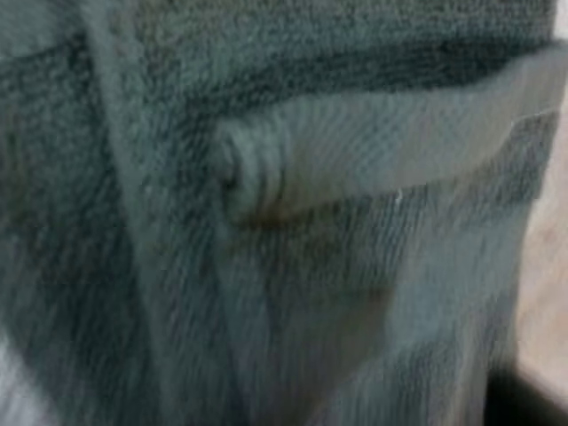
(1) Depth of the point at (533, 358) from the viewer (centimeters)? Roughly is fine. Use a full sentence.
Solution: In camera coordinates, the point at (533, 358) has a depth of 29 cm.
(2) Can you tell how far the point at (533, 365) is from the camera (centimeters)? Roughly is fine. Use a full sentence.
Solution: The distance from the camera to the point at (533, 365) is 30 cm.
